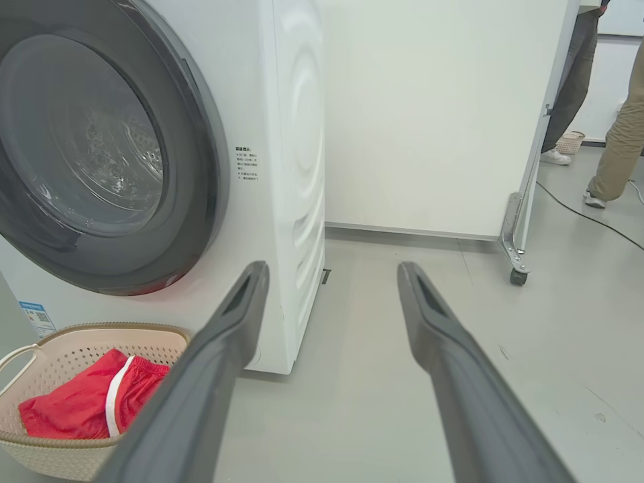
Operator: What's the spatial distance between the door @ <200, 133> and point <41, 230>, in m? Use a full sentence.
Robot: distance from the door @ <200, 133> to point <41, 230> is roughly 0.352 meters
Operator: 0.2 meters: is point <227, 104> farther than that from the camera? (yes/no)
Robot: yes
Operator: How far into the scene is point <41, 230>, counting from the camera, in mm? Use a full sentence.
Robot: The distance between the lens and point <41, 230> is 520 millimeters.
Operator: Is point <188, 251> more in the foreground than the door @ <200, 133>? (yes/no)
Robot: no
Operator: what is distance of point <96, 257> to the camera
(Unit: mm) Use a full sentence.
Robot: Looking through the camera, point <96, 257> is about 512 millimeters away.
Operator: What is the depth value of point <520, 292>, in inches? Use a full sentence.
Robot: Along the camera's viewing axis, point <520, 292> is 34.7 inches out.
